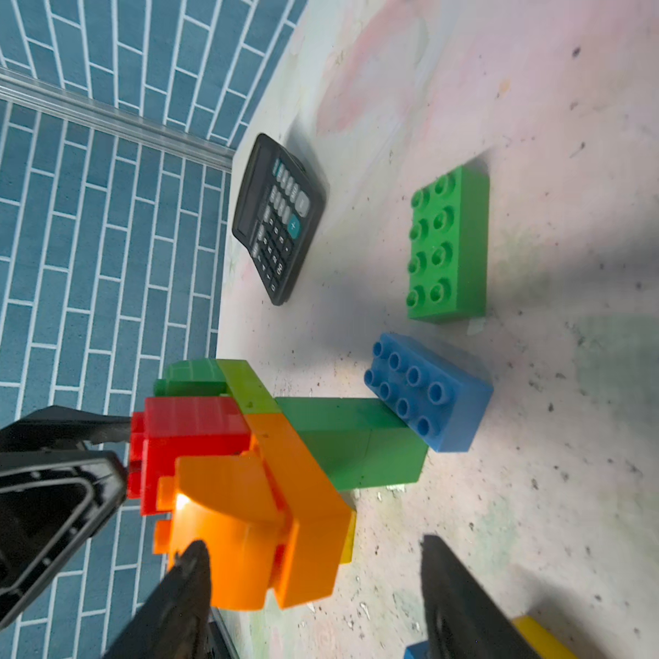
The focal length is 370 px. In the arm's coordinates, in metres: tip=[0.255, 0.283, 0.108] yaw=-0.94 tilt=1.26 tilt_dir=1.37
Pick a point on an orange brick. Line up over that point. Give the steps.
Orange brick: at (258, 514)
Going straight down, the gripper lands at: (550, 531)
Error right in the image ≈ -0.013 m
Error up in the image ≈ 0.007 m
Image right, in the arm's axes = (cos(yaw), sin(yaw)) = (cos(-0.94), sin(-0.94)) = (0.590, -0.808)
Image up, in the arm's axes = (-sin(yaw), cos(yaw)) = (0.808, 0.590)
Move = error right · image right + error up · image up = -0.013 · (0.590, -0.808) + 0.007 · (0.808, 0.590) = (-0.002, 0.015) m
Target = tip + move = (0.255, 0.283) + (-0.002, 0.015) = (0.253, 0.298) m
Length of the move = √((-0.002)² + 0.015²) = 0.015 m
Lined up before moving (within 0.02 m)? 0.015 < 0.02, so yes
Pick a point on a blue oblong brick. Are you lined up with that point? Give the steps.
Blue oblong brick: at (430, 393)
Going straight down, the gripper lands at: (550, 531)
Error right in the image ≈ -0.027 m
Error up in the image ≈ 0.049 m
Image right, in the arm's axes = (cos(yaw), sin(yaw)) = (cos(-0.94), sin(-0.94)) = (0.590, -0.808)
Image up, in the arm's axes = (-sin(yaw), cos(yaw)) = (0.808, 0.590)
Move = error right · image right + error up · image up = -0.027 · (0.590, -0.808) + 0.049 · (0.808, 0.590) = (0.024, 0.051) m
Target = tip + move = (0.255, 0.283) + (0.024, 0.051) = (0.279, 0.334) m
Length of the move = √(0.024² + 0.051²) = 0.056 m
Lined up (within 0.02 m)? 0.056 ≥ 0.02, so no
